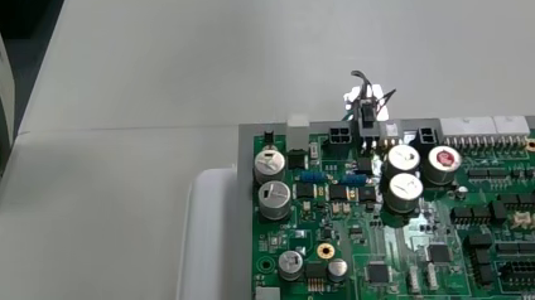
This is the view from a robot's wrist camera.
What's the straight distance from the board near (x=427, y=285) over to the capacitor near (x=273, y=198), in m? Approximately 0.092 meters
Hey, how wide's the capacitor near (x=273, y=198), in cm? Approximately 1.7 centimeters
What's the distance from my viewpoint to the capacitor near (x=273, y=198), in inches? Approximately 10.8 inches
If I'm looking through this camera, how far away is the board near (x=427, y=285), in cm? Approximately 25.7 centimeters
